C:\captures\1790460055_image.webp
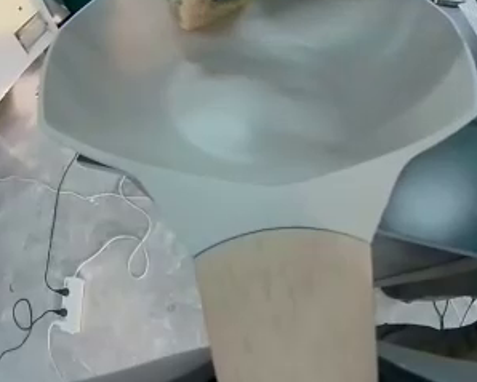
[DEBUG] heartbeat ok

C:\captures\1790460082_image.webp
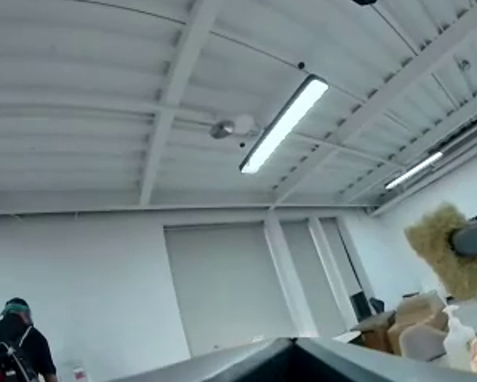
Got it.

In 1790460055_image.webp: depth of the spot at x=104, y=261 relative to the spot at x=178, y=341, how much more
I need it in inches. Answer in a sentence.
Relative to the spot at x=178, y=341, the spot at x=104, y=261 is further back by 5.7 in.

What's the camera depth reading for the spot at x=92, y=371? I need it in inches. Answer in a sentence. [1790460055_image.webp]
The camera's distance to the spot at x=92, y=371 comes out to 31.3 in.

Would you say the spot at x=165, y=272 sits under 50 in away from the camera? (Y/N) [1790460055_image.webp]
Y

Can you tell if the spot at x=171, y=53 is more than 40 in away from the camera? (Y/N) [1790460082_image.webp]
Y

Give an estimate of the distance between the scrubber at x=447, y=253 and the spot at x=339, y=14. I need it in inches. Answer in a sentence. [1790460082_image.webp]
Between the scrubber at x=447, y=253 and the spot at x=339, y=14, the distance is 75.9 in.

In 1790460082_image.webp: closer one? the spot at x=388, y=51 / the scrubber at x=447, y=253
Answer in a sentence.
Of the two, the spot at x=388, y=51 and the scrubber at x=447, y=253, the one nearest the camera is the scrubber at x=447, y=253.

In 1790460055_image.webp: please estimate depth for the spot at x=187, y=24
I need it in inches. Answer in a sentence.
The spot at x=187, y=24 sits 8.3 in from the camera.

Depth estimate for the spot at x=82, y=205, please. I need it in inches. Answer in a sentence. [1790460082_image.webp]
The camera sees the spot at x=82, y=205 at a depth of 96.9 in.

